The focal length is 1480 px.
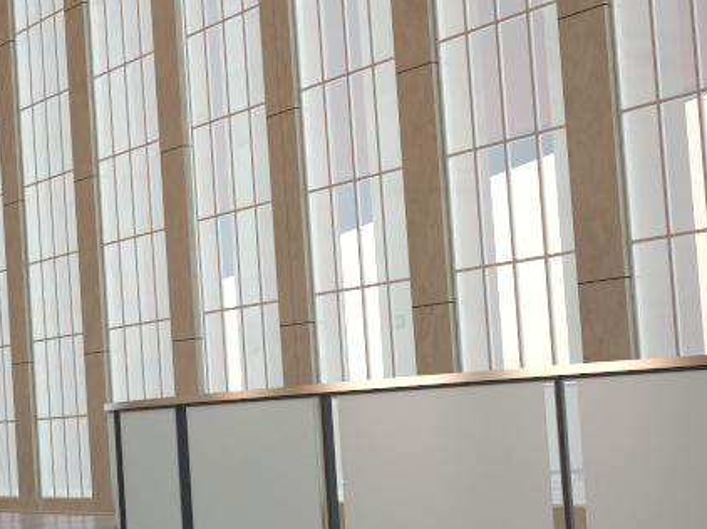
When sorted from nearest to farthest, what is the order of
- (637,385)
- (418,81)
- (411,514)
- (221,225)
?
(637,385) → (411,514) → (418,81) → (221,225)

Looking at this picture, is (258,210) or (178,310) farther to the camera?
(178,310)

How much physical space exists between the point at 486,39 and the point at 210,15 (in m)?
7.08

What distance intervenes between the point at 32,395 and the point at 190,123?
8.08 metres

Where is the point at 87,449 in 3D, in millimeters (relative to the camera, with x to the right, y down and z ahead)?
(-5397, 3763, 29814)

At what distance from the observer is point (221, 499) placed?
49.0ft

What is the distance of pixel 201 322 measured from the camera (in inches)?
1047

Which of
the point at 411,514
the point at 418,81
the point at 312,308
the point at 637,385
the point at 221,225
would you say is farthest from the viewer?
the point at 221,225

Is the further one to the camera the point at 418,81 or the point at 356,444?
the point at 418,81

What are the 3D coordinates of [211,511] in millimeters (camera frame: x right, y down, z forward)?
(-1457, 2544, 15109)

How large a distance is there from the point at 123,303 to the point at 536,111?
37.0 feet

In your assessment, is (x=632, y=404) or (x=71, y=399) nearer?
(x=632, y=404)

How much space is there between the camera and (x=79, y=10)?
29.8 metres

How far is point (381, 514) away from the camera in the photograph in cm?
1336

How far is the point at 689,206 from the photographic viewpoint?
1829 cm

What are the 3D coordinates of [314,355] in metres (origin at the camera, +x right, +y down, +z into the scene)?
(-0.64, 1.48, 23.90)

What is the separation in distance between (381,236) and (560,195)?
371cm

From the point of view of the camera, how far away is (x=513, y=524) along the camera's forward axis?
12.6 meters

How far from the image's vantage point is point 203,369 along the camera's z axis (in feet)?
87.0

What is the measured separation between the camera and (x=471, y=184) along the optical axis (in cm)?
2125

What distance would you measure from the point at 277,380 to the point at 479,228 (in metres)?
5.44

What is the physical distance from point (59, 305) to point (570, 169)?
14482 mm

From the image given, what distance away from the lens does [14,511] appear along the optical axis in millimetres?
26928
